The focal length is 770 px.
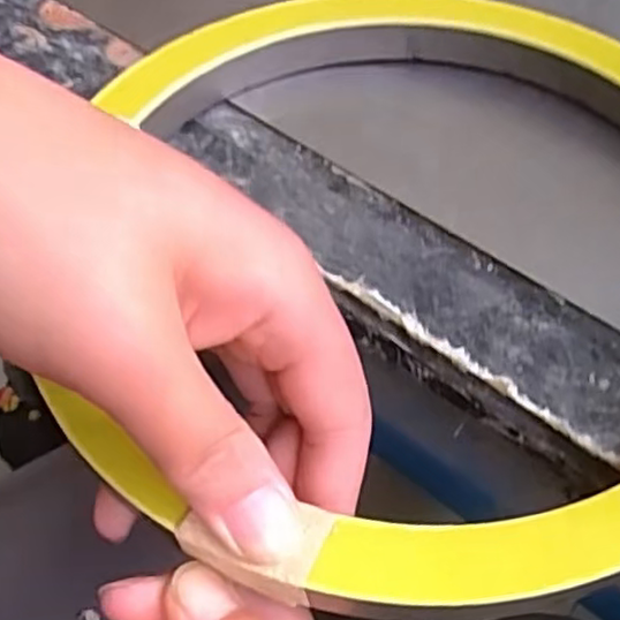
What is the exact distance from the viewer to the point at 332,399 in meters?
0.180

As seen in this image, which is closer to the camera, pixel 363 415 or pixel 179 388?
pixel 179 388

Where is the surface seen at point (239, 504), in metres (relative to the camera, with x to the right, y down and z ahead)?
(-0.015, 0.042, 0.165)

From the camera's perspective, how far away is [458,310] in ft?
0.750

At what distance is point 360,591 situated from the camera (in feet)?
0.533

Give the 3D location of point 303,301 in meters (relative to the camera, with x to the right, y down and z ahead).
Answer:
(-0.001, -0.002, 0.168)

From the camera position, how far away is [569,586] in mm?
161

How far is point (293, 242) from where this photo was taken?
17.2cm

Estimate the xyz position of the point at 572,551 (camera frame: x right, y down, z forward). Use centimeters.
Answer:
(5.9, 5.4, 16.4)

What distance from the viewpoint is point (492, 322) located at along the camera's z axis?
226 mm

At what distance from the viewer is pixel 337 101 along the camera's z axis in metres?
0.304

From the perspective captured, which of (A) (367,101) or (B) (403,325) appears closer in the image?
(B) (403,325)

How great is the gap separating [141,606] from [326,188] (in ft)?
0.482

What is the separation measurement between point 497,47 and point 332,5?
0.062 meters

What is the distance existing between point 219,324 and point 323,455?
0.044m

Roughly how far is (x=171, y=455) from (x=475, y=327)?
104 mm

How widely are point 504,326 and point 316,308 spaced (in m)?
0.078

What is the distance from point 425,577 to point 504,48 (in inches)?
8.08

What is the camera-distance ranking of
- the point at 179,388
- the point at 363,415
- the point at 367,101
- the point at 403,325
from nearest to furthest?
the point at 179,388
the point at 363,415
the point at 403,325
the point at 367,101

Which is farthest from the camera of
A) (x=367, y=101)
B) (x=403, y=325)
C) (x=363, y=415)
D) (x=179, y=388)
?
(x=367, y=101)

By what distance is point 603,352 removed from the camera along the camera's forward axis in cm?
21.7

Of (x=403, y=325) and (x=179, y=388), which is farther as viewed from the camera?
(x=403, y=325)

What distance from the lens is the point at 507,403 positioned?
21.1 cm
